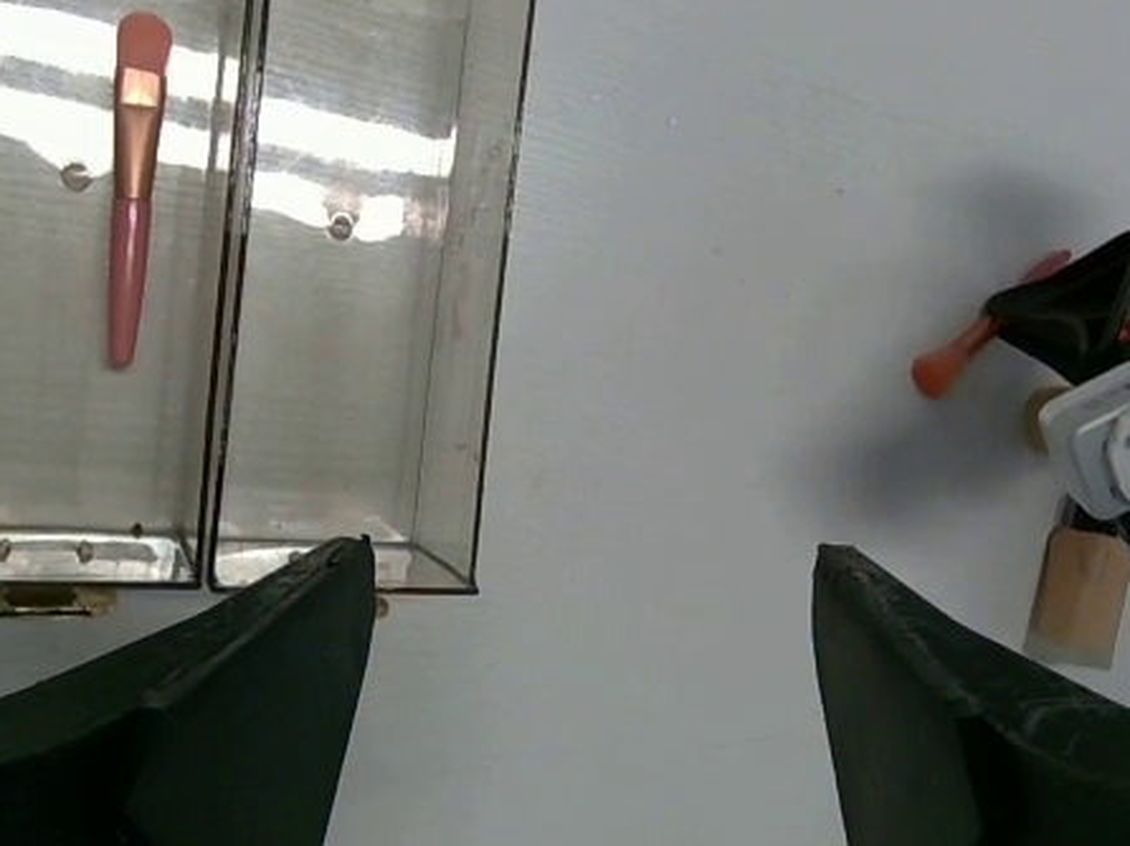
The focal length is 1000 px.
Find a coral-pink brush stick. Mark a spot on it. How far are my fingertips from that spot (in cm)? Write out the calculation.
Where the fingertips would meet: at (588, 562), depth ≈ 14.9 cm
Coral-pink brush stick: at (145, 36), depth ≈ 30.1 cm
Ahead = object depth - fingertip depth = 30.1 - 14.9 = 15.2 cm
Right of the fingertips ≈ -14.1 cm
Down from the fingertips ≈ -14.3 cm
Total distance = √(ahead² + right² + down²) = √(15.2² + (-14.1)² + (-14.3)²) = 25.2 cm
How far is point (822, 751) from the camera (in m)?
0.47
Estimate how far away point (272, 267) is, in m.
0.33
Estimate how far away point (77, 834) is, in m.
0.07
